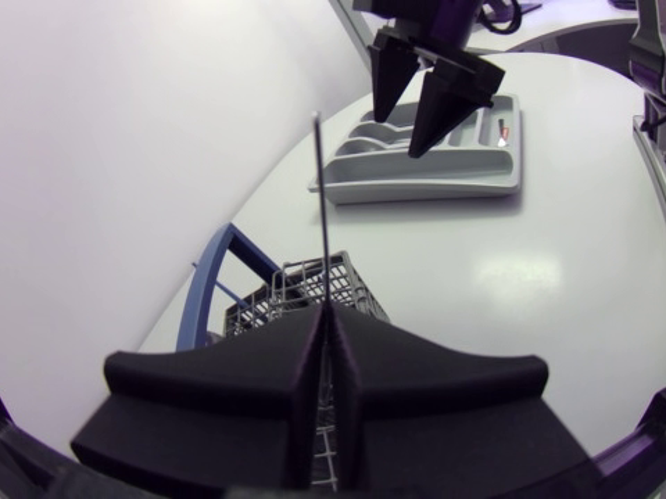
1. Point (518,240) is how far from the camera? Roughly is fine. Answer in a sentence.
The camera sees point (518,240) at a depth of 34 centimetres.
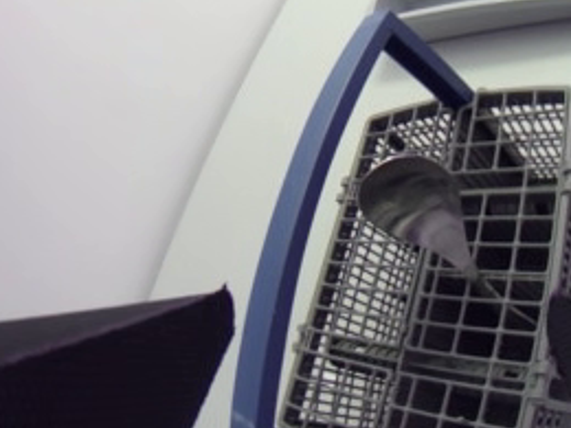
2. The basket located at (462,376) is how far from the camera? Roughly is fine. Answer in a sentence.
The camera sees the basket located at (462,376) at a depth of 22 centimetres.
